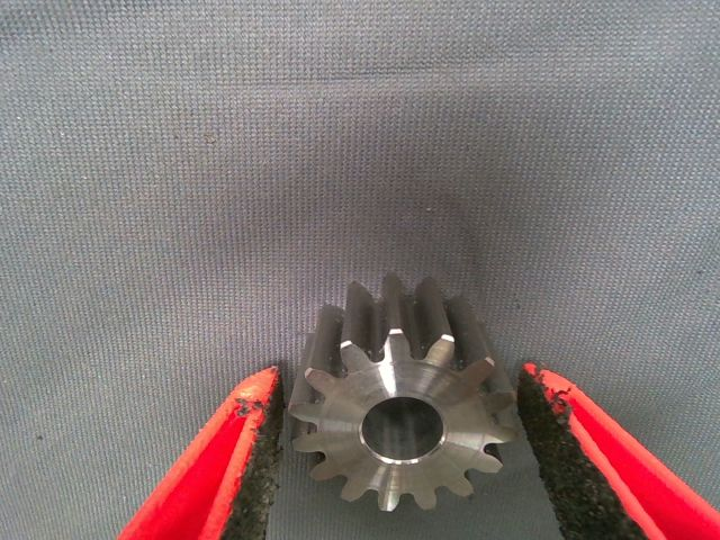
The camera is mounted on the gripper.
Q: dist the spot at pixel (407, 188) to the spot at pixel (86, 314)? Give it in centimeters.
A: about 7.4 cm
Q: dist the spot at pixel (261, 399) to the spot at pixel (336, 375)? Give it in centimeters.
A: about 2.3 cm
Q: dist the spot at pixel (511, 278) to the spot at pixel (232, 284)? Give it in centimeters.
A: about 5.8 cm
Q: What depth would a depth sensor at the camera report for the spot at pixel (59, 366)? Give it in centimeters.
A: about 9.9 cm
